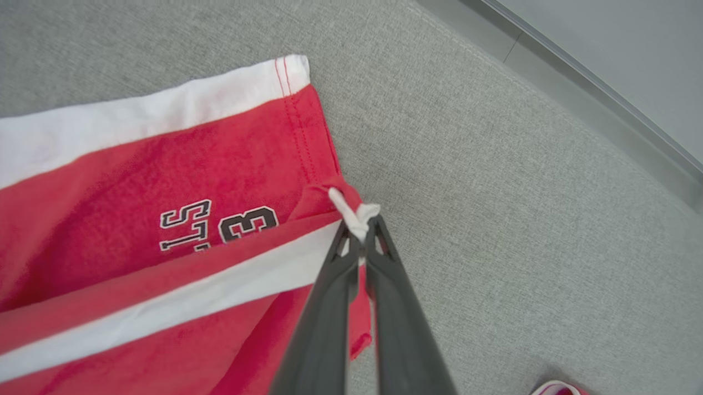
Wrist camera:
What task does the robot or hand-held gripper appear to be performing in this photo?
The gripper appears to be grasping a piece of fabric in order to fold or rearrange it.
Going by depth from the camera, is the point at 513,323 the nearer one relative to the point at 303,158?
No
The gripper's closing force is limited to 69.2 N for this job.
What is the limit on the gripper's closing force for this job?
69.2 N
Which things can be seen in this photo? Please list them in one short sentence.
The view contains a red and white cloth with dark lettering, a dark gripper, a grey textured surface, a pale grey area at the upper right, and a partly visible red and white item at the lower edge.
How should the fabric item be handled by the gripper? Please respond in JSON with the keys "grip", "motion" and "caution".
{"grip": "pinch the edge of the fabric gently but firmly", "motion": "lift and move slowly so that the cloth lies flat", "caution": "avoid pulling hard enough to stretch or tear the cloth"}
